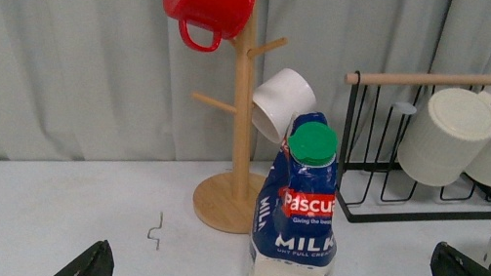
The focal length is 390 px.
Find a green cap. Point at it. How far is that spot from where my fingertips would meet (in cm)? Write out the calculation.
Where the fingertips would meet: pixel (263, 245), depth: about 10.2 cm
Green cap: pixel (312, 144), depth: about 26.0 cm
Ahead = object depth - fingertip depth = 26.0 - 10.2 = 15.8 cm
Right of the fingertips: about 4.7 cm
Down from the fingertips: about -3.4 cm
Total distance = sqrt(ahead^2 + right^2 + down^2) = sqrt(15.8^2 + 4.7^2 + (-3.4)^2) = 16.8 cm
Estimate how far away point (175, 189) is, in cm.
55.9
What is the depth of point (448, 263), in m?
0.093
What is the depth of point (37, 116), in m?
0.553
